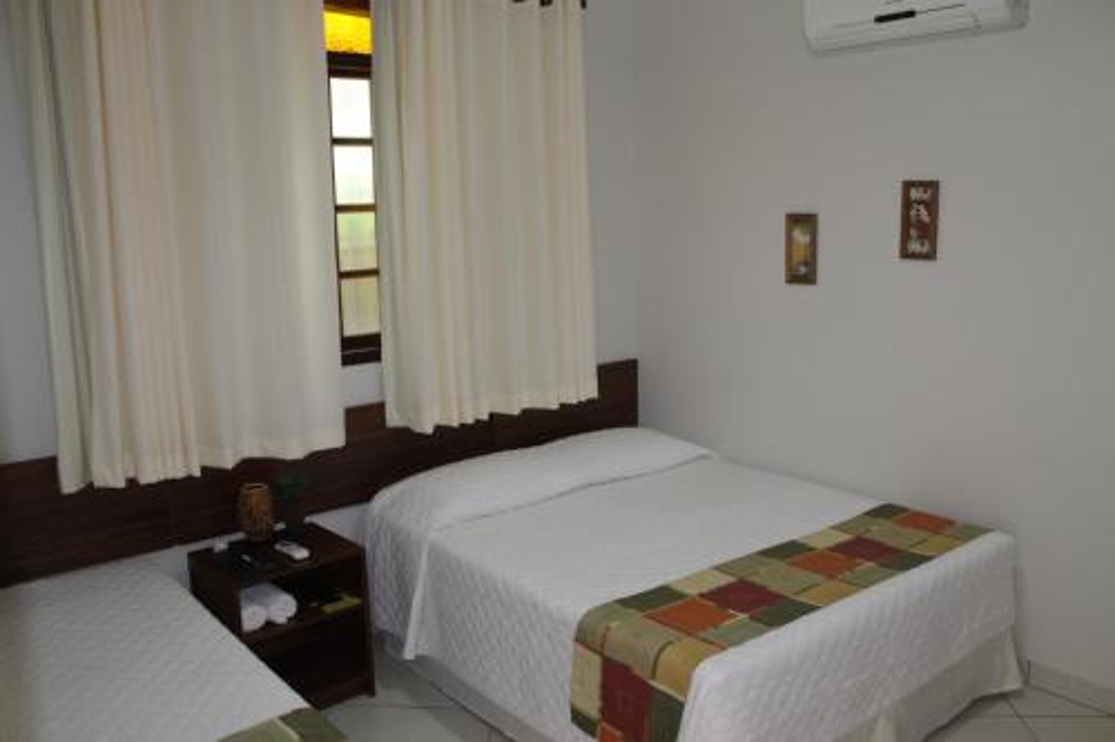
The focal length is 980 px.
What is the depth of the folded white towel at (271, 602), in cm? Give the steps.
Opposite edges: (248, 586), (287, 621)
Real size ≈ 14.6 cm
Size in pixels = √((287 - 248)² + (621 - 586)²) = 52 px
Depth = focal length × real size / size in pixels = 980 × 14.6 / 52 = 275.2 cm
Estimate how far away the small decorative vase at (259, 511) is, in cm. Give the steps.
Opposite edges: (254, 482), (258, 541)
Real size ≈ 17.0 cm
Size in pixels = √((258 - 254)² + (541 - 482)²) = 59 px
Depth = focal length × real size / size in pixels = 980 × 17.0 / 59 = 282.4 cm
